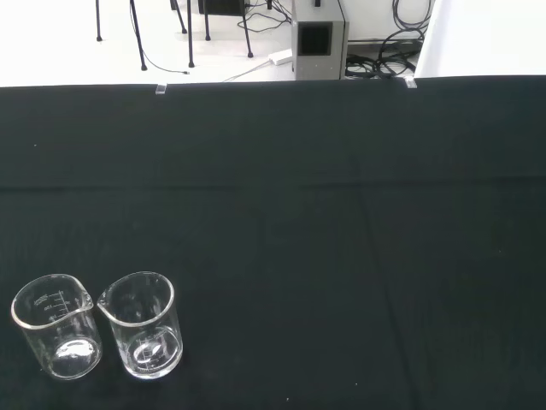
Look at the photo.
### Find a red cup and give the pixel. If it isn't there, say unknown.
unknown

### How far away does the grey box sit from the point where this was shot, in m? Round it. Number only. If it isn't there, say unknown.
2.2

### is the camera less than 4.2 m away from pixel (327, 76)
yep

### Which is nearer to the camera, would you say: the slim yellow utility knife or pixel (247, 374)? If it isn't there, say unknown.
unknown

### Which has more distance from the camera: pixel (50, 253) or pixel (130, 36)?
pixel (130, 36)

